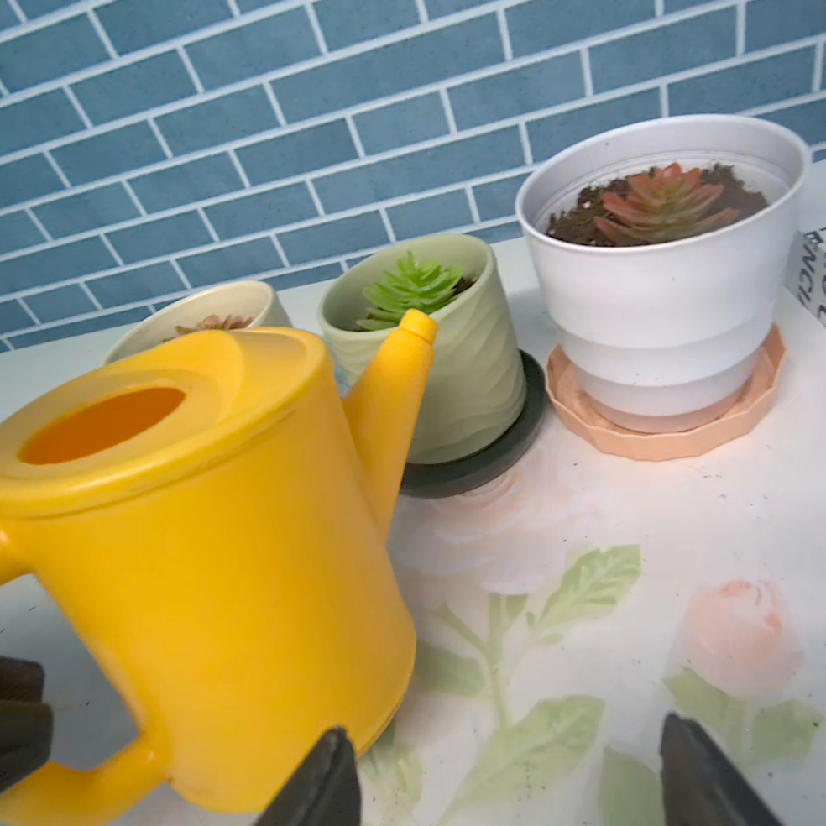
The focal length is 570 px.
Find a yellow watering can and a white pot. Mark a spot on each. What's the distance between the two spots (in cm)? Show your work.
Yellow watering can: at (187, 490), depth: about 13.2 cm
White pot: at (663, 311), depth: about 24.5 cm
Difference across the image: about 15.7 cm
Depth difference = 24.5 - 13.2 = 11.3 cm
Distance = sqrt(difference across the image^2 + depth difference^2) = sqrt(15.7^2 + 11.3^2) = 19.3 cm
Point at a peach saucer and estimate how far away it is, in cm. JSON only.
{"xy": [618, 441], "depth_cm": 30.9}
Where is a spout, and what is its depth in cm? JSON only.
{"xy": [383, 402], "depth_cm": 19.9}
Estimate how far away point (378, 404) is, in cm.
19.9
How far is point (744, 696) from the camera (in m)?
0.216
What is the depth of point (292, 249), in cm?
63.6
